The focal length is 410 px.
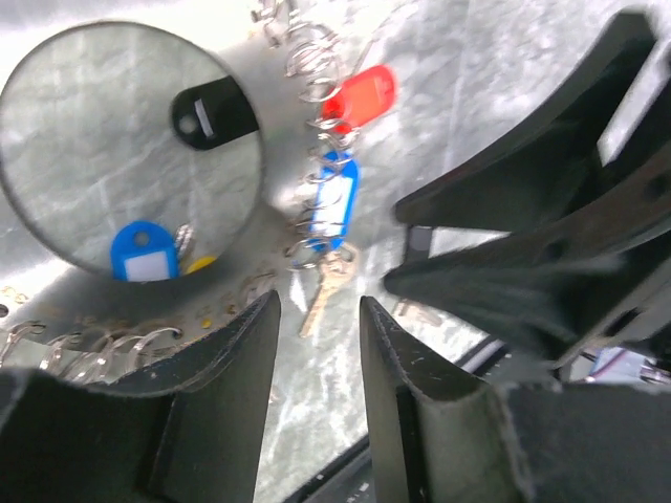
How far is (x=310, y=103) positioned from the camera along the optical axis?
181mm

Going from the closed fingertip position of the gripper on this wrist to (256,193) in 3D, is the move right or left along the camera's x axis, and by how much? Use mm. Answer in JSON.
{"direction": "left", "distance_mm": 27}

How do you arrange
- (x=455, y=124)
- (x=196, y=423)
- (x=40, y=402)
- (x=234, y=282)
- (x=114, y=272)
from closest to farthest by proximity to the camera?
(x=40, y=402), (x=196, y=423), (x=114, y=272), (x=234, y=282), (x=455, y=124)

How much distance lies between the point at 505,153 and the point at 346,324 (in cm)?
11.8

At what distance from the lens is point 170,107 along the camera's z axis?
0.15 m

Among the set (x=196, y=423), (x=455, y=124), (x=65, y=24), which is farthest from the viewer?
(x=455, y=124)

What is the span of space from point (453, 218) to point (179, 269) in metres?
0.13

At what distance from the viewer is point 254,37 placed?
159 mm

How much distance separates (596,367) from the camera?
1.723ft

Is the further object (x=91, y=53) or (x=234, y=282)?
(x=234, y=282)

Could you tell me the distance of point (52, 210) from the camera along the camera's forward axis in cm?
13.1

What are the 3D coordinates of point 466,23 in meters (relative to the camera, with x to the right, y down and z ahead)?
(0.076, -0.133, 0.235)

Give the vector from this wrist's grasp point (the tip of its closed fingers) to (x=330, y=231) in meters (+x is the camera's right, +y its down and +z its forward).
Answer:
(0.004, -0.029, 0.053)

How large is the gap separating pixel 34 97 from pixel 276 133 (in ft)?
0.27

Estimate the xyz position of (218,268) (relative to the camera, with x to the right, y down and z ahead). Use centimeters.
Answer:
(-4.8, 0.6, 17.0)

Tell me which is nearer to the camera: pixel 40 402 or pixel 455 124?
pixel 40 402

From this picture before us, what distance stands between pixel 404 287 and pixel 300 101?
9.2 cm

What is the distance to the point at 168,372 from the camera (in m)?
0.08

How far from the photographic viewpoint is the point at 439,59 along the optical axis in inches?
8.95

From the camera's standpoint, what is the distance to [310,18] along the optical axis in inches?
6.81

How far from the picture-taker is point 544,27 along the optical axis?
0.29 metres

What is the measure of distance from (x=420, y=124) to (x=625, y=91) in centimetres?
10.3

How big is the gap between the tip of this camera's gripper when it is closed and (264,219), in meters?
0.05

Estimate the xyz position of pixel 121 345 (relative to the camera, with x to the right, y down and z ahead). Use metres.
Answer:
(-0.078, 0.034, 0.150)

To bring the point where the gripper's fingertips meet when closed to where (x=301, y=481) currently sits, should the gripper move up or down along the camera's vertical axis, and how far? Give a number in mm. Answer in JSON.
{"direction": "down", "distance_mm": 111}

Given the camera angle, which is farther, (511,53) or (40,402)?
(511,53)

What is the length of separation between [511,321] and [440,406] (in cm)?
14.0
